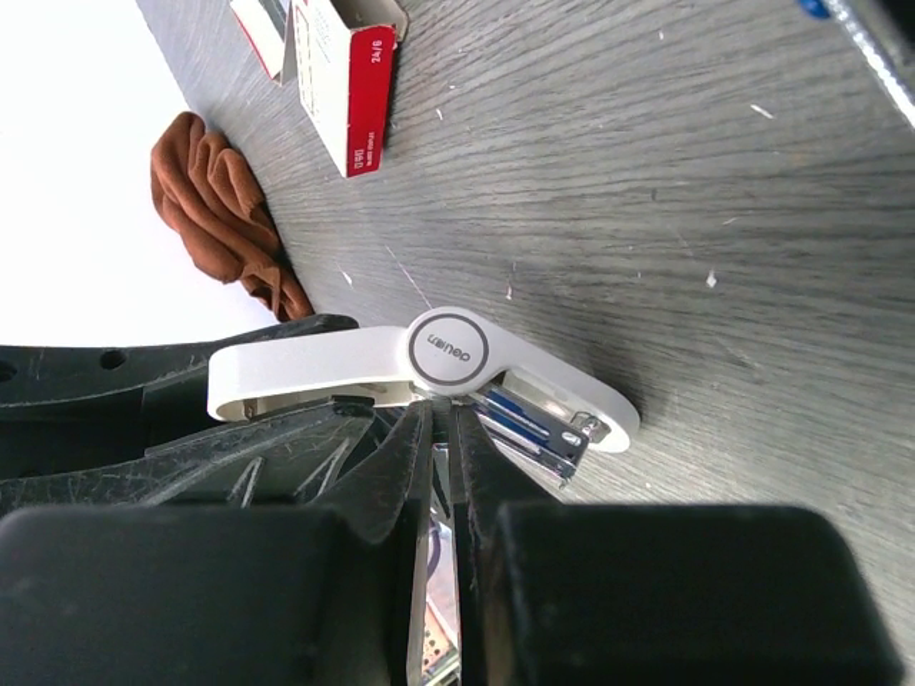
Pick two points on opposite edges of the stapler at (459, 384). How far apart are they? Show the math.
Real span: about 11.0 cm
Endpoints: (233, 345), (637, 415)
Span in the image = sqrt((637 - 233)^2 + (415 - 345)^2) = 410 px
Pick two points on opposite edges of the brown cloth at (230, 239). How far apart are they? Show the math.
Real span: about 17.0 cm
Endpoints: (169, 127), (266, 305)
Span in the image = sqrt((266 - 169)^2 + (305 - 127)^2) = 203 px
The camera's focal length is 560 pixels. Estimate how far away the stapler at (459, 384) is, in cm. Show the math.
Distance from the camera = focal length * real span / span in the image = 560 * 11.0 / 410 = 15.0 cm
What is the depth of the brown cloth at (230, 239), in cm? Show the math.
Distance from the camera = focal length * real span / span in the image = 560 * 17.0 / 203 = 46.9 cm
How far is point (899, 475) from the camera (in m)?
0.09
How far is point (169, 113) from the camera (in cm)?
59.2
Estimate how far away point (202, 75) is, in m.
0.43
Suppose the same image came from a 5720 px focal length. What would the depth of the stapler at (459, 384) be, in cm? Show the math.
Distance from the camera = focal length * real span / span in the image = 5720 * 11.0 / 410 = 153.5 cm
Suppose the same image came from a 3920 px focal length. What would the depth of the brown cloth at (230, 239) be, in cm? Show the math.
Distance from the camera = focal length * real span / span in the image = 3920 * 17.0 / 203 = 328.3 cm
